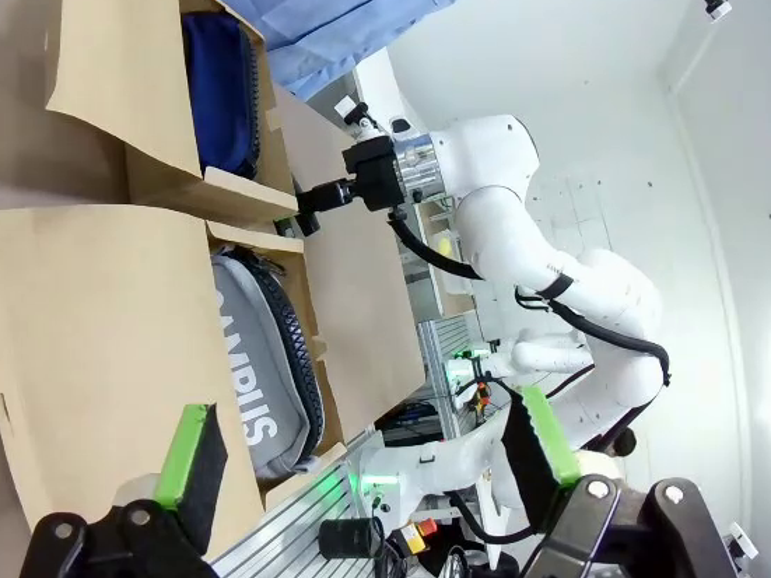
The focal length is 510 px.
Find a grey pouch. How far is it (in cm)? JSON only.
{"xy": [276, 385], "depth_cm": 44.9}
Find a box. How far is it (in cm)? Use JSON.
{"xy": [118, 77], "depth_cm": 28.9}
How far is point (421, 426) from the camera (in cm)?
224.0
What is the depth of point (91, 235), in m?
0.296
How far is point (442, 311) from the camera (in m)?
2.129
